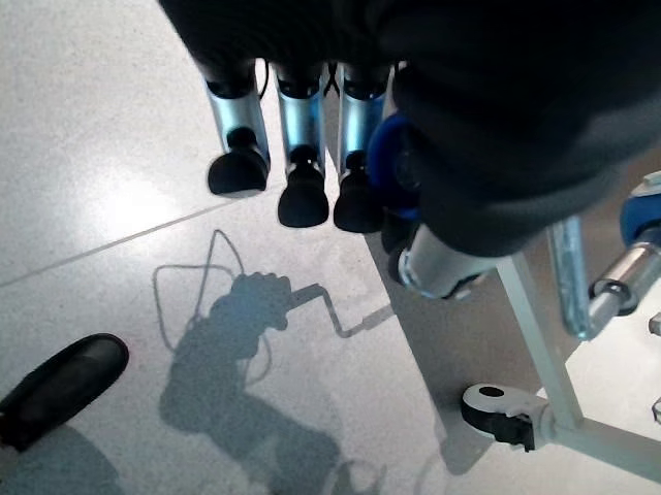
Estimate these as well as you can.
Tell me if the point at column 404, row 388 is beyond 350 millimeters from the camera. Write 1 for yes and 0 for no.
1
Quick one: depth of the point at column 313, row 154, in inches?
5.4 inches
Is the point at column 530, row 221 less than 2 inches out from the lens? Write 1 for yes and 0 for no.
0
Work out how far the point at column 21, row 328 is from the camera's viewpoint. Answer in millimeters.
365 millimeters
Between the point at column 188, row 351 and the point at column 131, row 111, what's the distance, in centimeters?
33.1 centimeters
